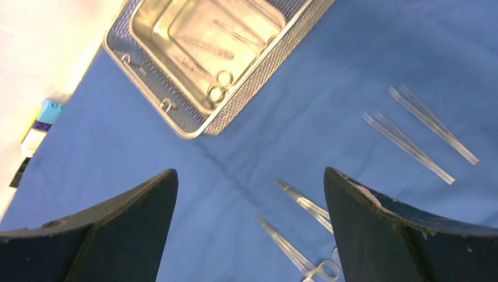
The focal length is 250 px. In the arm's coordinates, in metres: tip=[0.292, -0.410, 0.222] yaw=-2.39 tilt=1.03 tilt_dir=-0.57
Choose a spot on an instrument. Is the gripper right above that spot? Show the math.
Instrument: pixel (303, 264)
Spot straight below the gripper: (309, 170)
Offset right in the image ≈ -0.012 m
Offset up in the image ≈ -0.123 m
Image right, in the arm's axes = (cos(yaw), sin(yaw)) = (cos(-2.39), sin(-2.39)) = (-0.731, -0.683)
Image up, in the arm's axes = (-sin(yaw), cos(yaw)) = (0.683, -0.731)
Move = offset right * image right + offset up * image up = -0.012 * (-0.731, -0.683) + (-0.123) * (0.683, -0.731) = (-0.075, 0.098) m
Target = tip + move = (0.292, -0.410) + (-0.075, 0.098) = (0.217, -0.312) m
Distance to move = sqrt((-0.075)^2 + 0.098^2) = 0.123 m
Lined up (within 0.02 m)? 0.123 >= 0.02, so no
